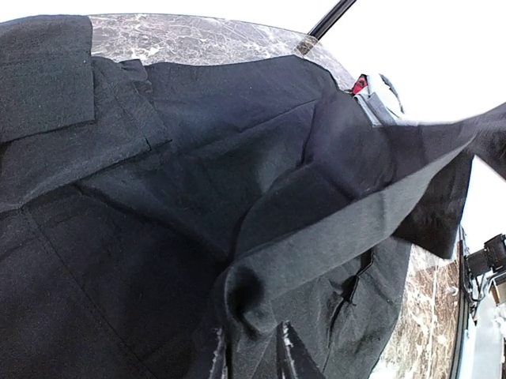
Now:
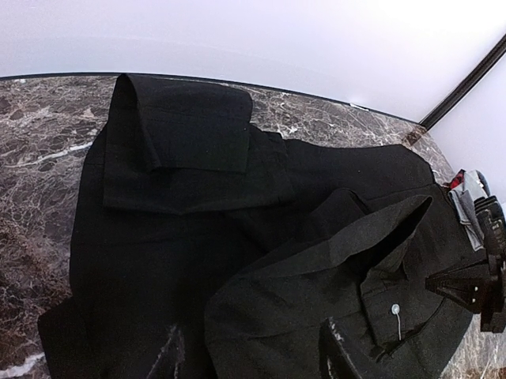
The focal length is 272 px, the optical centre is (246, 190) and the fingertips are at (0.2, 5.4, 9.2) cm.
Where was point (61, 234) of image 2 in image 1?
out of view
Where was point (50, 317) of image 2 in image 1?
out of view
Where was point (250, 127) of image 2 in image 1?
[92, 58]
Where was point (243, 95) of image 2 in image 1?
[79, 19]
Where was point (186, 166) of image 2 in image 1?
[18, 136]
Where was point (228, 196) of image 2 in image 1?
[75, 159]
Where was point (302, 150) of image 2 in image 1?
[172, 75]
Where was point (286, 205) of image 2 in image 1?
[162, 150]
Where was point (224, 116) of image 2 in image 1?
[54, 52]
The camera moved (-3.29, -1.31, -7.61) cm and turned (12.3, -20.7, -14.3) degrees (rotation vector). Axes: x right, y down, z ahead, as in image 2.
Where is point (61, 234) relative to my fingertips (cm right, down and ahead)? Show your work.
In image 1: out of view, so can't triangulate
Estimated depth ≈ 17.9 cm
Right of the camera ≈ -14.6 cm
Down from the camera ≈ 3.5 cm
Offset = (right, down, depth) - fingertips = (-14.6, 3.5, 17.9) - (0.2, 5.4, 9.2) = (-14.8, -1.9, 8.7) cm
Between the fingers? no
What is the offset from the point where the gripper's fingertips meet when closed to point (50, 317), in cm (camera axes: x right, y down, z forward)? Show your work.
In image 1: out of view, so can't triangulate
Estimated depth ≈ 14.0 cm
Right of the camera ≈ -13.6 cm
Down from the camera ≈ 8.8 cm
Offset = (right, down, depth) - fingertips = (-13.6, 8.8, 14.0) - (0.2, 5.4, 9.2) = (-13.8, 3.4, 4.8) cm
Between the fingers? no
